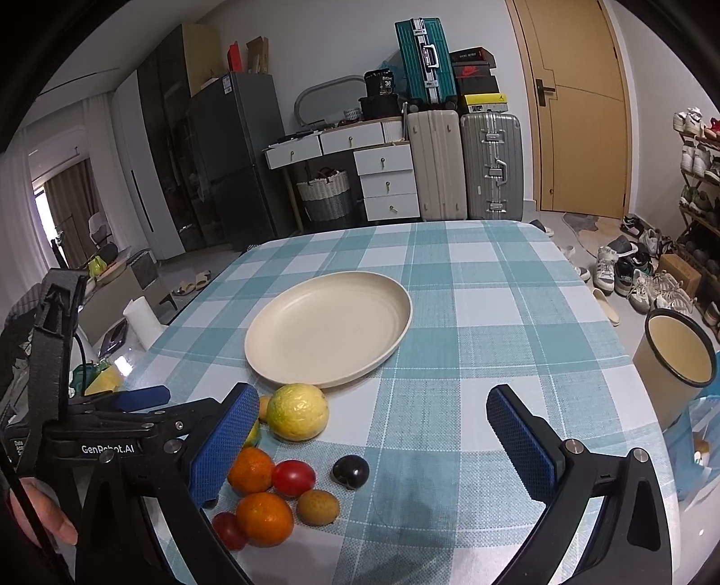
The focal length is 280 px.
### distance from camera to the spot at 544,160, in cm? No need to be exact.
151 centimeters

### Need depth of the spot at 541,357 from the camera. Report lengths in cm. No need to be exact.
22 centimeters

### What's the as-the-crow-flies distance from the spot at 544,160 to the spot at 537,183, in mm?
205 millimeters

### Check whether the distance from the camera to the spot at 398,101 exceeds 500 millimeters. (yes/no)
yes

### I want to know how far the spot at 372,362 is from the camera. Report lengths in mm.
217 millimeters

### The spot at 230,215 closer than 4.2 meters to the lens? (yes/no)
yes

